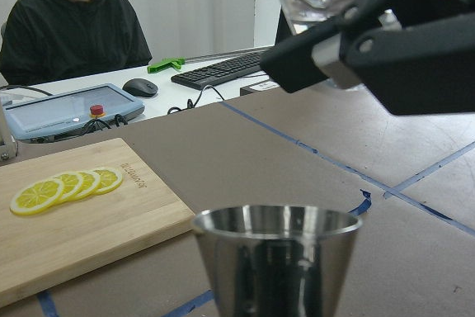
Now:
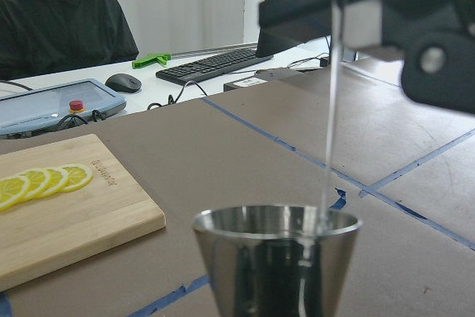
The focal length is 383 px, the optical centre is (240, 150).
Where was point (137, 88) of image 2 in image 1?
[154, 93]
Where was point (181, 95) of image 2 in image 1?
[200, 99]
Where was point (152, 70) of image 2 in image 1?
[168, 75]
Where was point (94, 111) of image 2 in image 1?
[116, 116]
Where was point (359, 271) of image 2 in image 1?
[389, 270]
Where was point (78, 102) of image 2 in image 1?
[99, 107]
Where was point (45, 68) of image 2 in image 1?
[62, 74]
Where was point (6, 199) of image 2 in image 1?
[42, 201]
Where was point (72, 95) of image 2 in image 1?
[91, 100]
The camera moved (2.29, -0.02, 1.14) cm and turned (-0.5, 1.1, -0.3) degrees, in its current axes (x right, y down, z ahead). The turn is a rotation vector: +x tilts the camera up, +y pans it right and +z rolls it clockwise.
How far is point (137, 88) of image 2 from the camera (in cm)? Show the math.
Same point in image 1: (154, 93)
Lens distortion: small
With the camera's turn undone = (154, 93) rotated by (0.5, -1.1, 0.3) degrees = (146, 89)
Shift in x = 146 - 137 = 9 px, too small to triangulate
Depth by eye ≈ 107.7 cm
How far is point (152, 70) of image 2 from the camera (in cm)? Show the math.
Same point in image 1: (168, 75)
Lens distortion: small
With the camera's turn undone = (168, 75) rotated by (0.5, -1.1, 0.3) degrees = (161, 71)
Shift in x = 161 - 152 = 9 px, too small to triangulate
Depth by eye ≈ 126.7 cm
